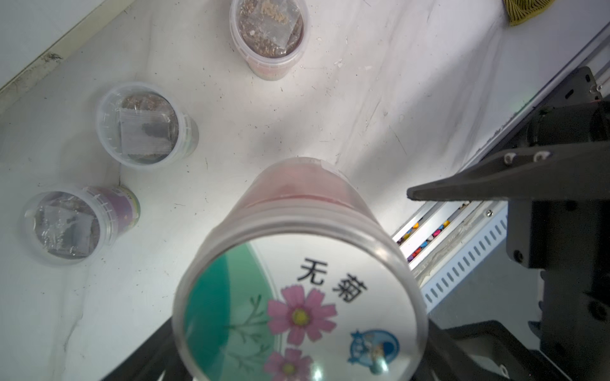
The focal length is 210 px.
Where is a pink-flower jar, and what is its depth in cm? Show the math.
Location: (299, 302)
Opposite edges: (187, 269), (409, 269)
Apparent size = 409 - 187 = 222 px
Actual size: about 6.4 cm
Depth = focal length * actual size / apparent size = 210 * 6.4 / 222 = 6.1 cm
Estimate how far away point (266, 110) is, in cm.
25.4
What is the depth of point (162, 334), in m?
0.070
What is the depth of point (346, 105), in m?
0.267
